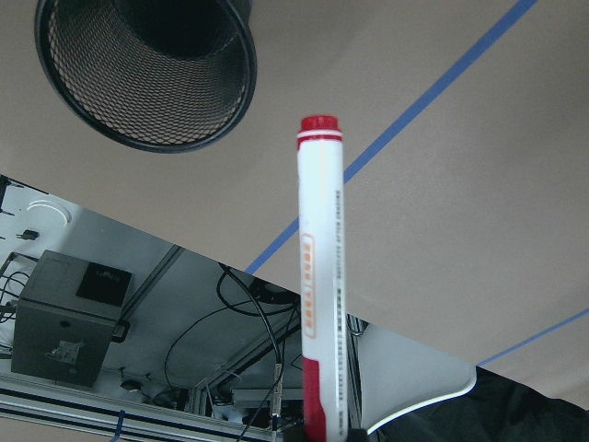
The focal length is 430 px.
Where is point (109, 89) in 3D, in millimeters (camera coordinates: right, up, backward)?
(-96, 69, -221)

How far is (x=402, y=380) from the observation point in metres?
1.029

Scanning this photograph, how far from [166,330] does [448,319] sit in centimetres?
161.7

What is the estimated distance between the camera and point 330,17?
0.272 metres

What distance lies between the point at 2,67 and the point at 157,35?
10.9cm

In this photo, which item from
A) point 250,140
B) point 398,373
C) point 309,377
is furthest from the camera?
point 398,373

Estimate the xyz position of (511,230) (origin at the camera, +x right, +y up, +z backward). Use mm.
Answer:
(216, -8, -425)

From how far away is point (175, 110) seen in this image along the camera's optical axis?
23.7cm

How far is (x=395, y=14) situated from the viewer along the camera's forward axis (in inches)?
10.72

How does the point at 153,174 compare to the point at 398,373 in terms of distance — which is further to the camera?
the point at 398,373

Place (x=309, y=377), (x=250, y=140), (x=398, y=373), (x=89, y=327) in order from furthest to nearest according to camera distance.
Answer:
(x=89, y=327)
(x=398, y=373)
(x=250, y=140)
(x=309, y=377)

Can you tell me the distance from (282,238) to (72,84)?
0.812ft

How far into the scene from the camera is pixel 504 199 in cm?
39.4

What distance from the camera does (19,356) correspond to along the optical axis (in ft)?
4.997

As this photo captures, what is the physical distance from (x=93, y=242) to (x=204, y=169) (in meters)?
1.300

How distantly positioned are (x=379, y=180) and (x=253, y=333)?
171.3 cm

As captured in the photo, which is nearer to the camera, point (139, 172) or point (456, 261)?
point (139, 172)

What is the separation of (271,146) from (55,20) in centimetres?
18.2

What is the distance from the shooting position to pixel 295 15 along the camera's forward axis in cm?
27.0

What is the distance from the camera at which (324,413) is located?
0.438ft

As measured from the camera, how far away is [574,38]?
11.37 inches

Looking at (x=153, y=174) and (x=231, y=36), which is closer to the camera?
(x=231, y=36)

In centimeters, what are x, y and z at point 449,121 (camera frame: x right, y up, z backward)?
(12.0, 7.9, -33.1)
